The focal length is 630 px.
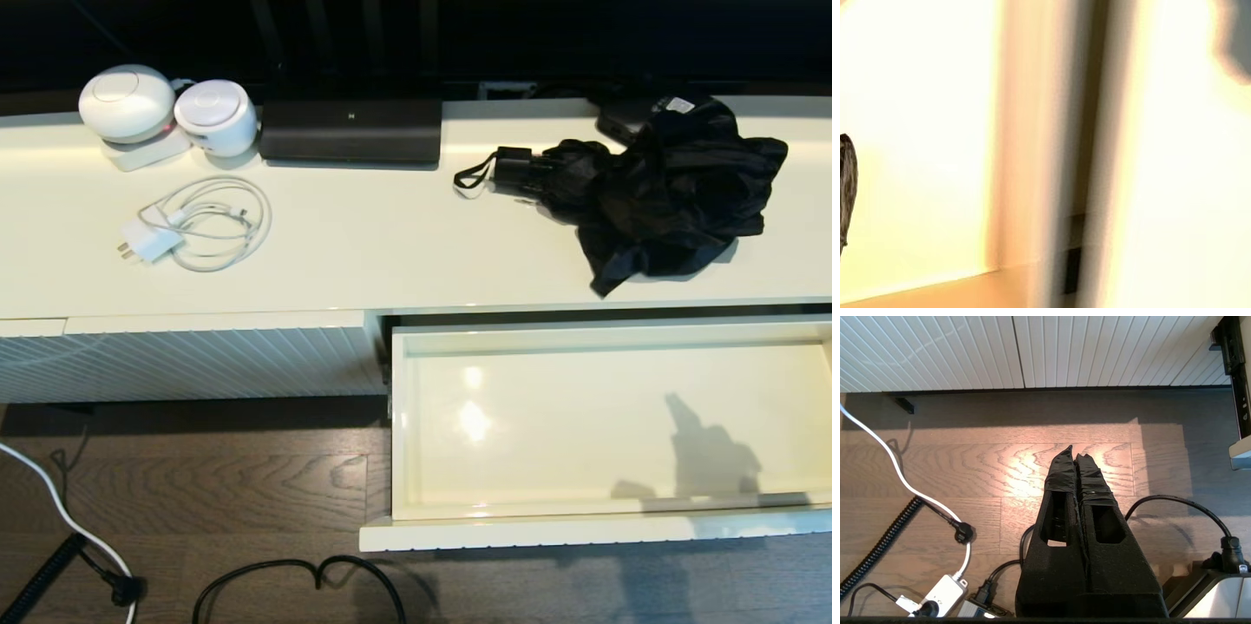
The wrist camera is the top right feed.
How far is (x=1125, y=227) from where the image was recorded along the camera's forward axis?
31.6 cm

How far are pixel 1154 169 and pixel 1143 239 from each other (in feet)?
0.131

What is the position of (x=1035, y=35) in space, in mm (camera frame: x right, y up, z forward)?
(-4, 51, 277)

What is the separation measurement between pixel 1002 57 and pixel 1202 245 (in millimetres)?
154

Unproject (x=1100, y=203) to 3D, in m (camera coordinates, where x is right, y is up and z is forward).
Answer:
(0.026, -0.024, 0.302)

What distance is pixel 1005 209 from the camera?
336 millimetres

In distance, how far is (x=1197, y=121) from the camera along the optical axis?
0.323 m

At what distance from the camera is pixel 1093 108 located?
286mm

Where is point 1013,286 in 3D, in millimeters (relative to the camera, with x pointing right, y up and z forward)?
(-18, -74, 345)

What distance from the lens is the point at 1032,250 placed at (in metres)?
0.315

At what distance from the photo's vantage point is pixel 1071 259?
31.6 centimetres

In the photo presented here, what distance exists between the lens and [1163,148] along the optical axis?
0.310m

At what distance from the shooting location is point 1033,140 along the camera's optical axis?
11.61 inches

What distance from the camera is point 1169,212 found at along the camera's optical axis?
0.330 metres
